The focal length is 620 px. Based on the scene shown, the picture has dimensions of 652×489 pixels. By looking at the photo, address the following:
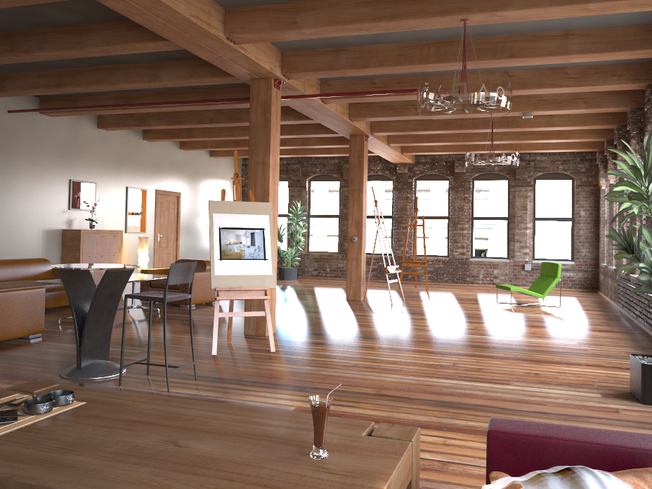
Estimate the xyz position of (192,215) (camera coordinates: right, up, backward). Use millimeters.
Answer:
(-3253, 710, -15082)

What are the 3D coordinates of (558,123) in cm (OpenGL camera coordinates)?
(394, 205, -1049)

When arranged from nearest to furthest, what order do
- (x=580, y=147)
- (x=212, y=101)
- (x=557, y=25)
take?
(x=557, y=25)
(x=212, y=101)
(x=580, y=147)

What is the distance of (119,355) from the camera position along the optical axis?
6.11 metres

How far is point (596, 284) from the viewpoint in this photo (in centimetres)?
1483

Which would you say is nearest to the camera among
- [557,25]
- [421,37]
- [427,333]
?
[557,25]

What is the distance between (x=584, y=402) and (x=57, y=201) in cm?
911

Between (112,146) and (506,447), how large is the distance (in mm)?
11398

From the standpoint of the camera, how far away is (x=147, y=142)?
13.2 metres

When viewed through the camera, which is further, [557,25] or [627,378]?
[557,25]

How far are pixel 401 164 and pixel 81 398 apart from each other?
1403cm

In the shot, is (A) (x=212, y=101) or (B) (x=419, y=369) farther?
(A) (x=212, y=101)

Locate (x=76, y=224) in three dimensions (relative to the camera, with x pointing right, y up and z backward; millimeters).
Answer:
(-4520, 364, -11220)

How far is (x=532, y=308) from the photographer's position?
11082 millimetres

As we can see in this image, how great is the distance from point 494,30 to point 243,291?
148 inches

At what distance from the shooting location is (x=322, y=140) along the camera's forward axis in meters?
13.3

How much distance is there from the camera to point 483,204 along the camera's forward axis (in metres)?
15.8

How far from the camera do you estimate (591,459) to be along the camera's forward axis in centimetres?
201

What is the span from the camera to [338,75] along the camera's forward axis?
7340 mm

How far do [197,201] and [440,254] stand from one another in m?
6.33

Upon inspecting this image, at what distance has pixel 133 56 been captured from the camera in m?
7.65

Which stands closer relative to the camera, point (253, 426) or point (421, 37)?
point (253, 426)

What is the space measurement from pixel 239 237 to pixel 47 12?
2.97 metres
